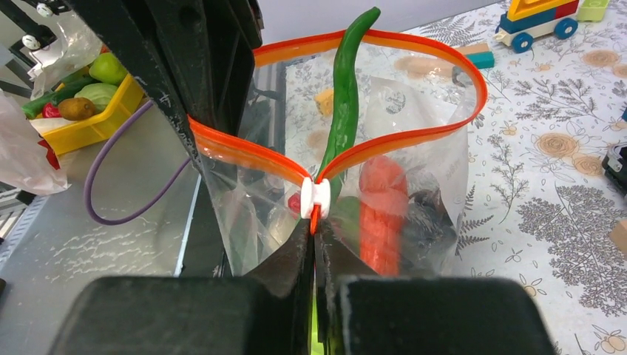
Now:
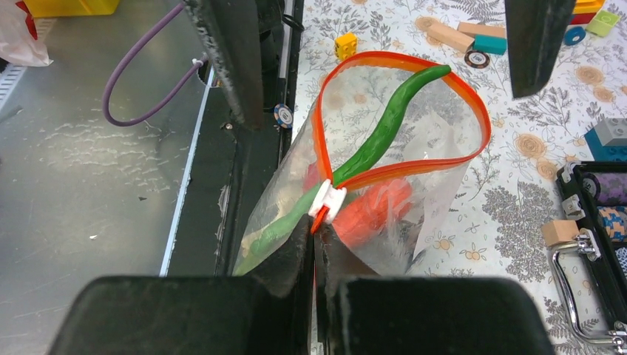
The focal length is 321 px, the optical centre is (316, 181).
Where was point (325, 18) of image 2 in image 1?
[307, 85]
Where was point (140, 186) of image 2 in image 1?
hidden
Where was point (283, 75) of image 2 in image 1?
[272, 144]
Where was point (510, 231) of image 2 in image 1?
[567, 250]
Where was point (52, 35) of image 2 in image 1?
[73, 164]
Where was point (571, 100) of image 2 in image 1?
[588, 86]
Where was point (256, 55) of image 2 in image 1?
moved
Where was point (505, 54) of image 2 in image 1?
[495, 65]
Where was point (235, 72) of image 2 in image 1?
moved
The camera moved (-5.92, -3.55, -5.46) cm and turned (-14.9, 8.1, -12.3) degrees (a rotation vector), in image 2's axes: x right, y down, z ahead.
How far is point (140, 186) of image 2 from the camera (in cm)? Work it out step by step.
Match in image 1: hidden, so can't triangulate
Depth by eye ≈ 43.7 cm
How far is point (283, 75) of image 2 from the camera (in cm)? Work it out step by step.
Match in image 1: (272, 144)
Lens distortion: small
Without the rotation = (272, 144) rotated by (14.9, -8.1, 12.3) degrees = (239, 38)
Parallax in x = 239 − 283 = -44 px
Pixels from centre = 239 − 316 = -77 px
Depth = (focal length × move right − pixels from centre × move ahead) / parallax = (321 × (-5.92) − (-77) × (-5.46)) / (-44) = (-1900.32 − 420.42) / (-44) = -2320.74 / (-44) = 52.7 cm
